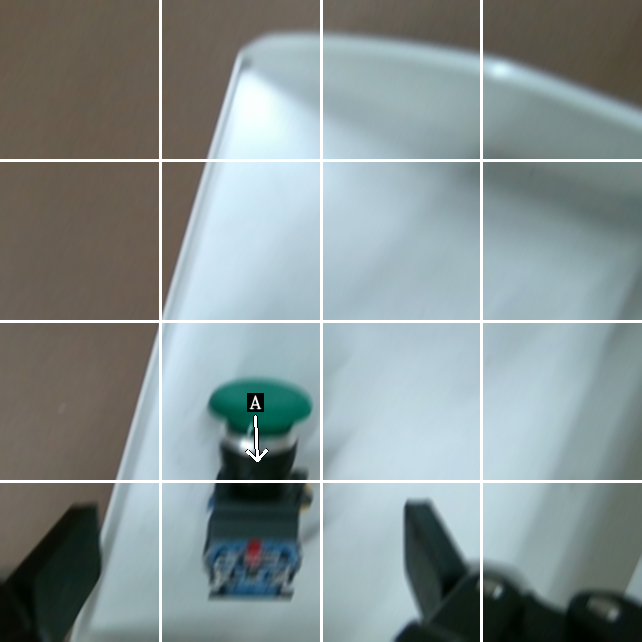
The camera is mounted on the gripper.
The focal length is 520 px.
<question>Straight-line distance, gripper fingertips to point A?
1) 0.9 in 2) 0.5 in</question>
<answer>1</answer>
